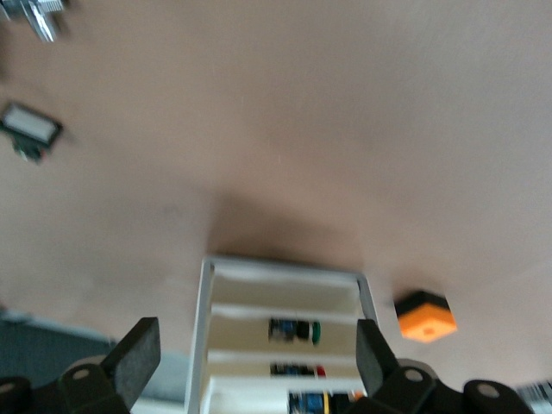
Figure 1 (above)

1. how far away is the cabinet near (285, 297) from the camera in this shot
Approximately 56.2 cm.
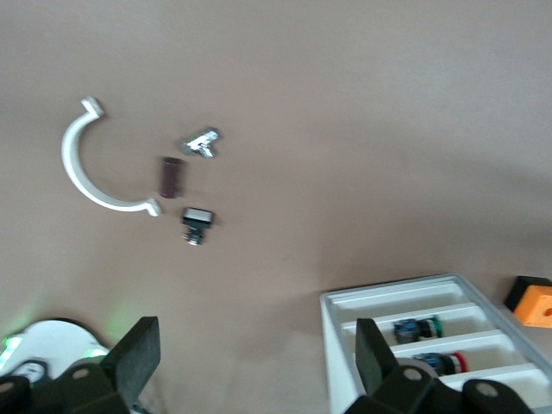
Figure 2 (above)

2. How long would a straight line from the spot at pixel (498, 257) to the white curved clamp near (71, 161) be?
Approximately 79.7 cm.
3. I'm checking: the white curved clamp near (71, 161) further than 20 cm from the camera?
Yes.
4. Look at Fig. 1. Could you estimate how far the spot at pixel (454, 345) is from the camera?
Estimated at 86.6 cm.
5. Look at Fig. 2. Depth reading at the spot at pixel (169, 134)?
Its depth is about 52.1 cm.
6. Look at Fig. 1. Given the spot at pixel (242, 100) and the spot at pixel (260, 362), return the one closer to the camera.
Closer: the spot at pixel (242, 100)
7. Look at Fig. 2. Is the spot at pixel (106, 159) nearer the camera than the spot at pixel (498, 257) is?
Yes.
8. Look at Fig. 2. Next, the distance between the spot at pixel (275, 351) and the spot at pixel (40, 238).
50.7 cm
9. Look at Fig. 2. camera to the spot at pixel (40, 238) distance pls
It's roughly 58.1 cm from the lens.
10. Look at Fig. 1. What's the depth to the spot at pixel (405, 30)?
About 29.4 cm from the camera.
